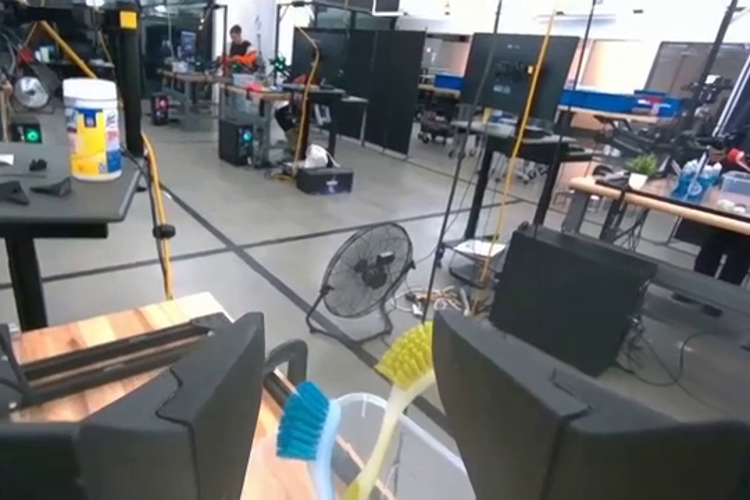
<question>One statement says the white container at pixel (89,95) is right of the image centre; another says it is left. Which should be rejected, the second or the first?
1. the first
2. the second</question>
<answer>1</answer>
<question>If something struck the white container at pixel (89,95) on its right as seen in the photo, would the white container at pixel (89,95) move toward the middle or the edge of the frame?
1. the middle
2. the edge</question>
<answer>2</answer>
